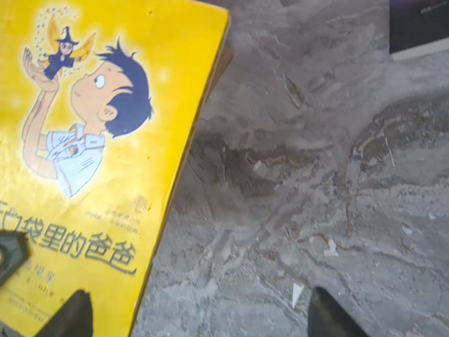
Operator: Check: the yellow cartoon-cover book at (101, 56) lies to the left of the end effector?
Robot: Yep.
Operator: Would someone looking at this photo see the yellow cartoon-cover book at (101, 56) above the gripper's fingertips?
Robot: Yep.
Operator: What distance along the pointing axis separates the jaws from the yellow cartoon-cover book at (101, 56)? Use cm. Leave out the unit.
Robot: 11.2
